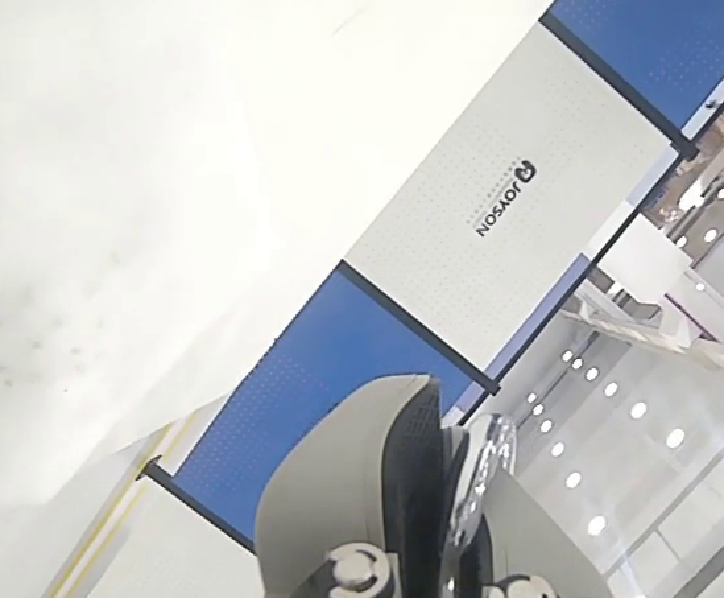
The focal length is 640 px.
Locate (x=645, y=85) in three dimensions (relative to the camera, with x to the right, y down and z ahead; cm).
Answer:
(124.7, -94.6, 286.1)

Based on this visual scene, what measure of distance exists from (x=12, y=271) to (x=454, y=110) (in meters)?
0.44

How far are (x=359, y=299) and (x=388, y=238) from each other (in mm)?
320

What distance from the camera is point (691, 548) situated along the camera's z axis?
8007mm

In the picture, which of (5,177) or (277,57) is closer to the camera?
(5,177)

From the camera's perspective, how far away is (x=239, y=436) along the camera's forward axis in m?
3.32

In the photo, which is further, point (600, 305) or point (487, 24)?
point (600, 305)

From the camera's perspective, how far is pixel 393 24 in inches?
12.83

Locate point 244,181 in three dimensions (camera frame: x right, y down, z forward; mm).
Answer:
(-50, -50, 302)

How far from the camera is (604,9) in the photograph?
2.90 metres

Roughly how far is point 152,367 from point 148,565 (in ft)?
11.79

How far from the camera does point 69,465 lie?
362 millimetres

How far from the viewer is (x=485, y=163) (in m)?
3.04

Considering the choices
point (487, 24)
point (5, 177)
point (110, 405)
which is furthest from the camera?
point (487, 24)

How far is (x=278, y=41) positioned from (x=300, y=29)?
0.01 metres

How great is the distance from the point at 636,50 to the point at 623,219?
71.2 centimetres

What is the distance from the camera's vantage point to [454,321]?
10.151 feet

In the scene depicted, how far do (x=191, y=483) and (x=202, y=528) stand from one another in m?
0.26

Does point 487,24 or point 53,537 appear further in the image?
point 53,537

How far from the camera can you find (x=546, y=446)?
10.03 metres

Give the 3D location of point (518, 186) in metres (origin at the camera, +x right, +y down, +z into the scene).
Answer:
(0.723, -0.515, 3.001)

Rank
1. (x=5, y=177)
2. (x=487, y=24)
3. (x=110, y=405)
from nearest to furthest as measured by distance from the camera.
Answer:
(x=5, y=177) → (x=110, y=405) → (x=487, y=24)

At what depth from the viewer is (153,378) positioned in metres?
0.38
